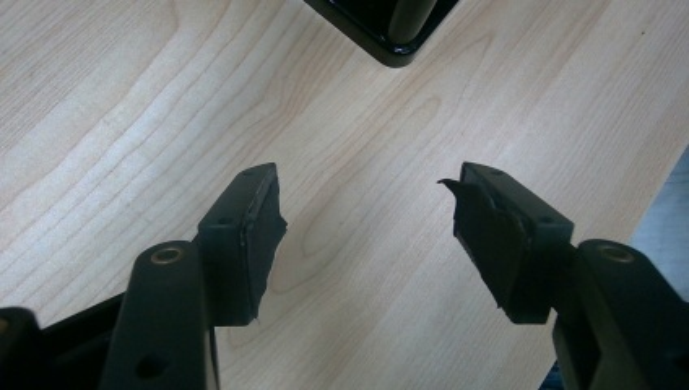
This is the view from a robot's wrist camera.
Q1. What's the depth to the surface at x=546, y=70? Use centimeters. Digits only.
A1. 19.2

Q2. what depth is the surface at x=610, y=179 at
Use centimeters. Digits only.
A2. 18.8

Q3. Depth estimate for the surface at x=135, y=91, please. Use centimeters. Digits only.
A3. 16.4

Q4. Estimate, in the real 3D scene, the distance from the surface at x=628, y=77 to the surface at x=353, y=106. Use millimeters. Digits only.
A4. 159

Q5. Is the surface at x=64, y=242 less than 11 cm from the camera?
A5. no

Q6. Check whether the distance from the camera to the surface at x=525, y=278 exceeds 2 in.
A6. yes

